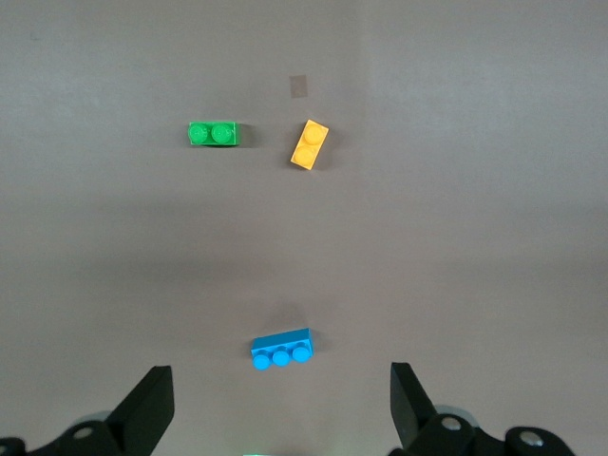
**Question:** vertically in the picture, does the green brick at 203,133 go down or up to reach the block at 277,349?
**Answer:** down

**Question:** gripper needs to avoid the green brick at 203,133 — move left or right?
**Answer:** right

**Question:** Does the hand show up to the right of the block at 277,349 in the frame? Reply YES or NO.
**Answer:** YES

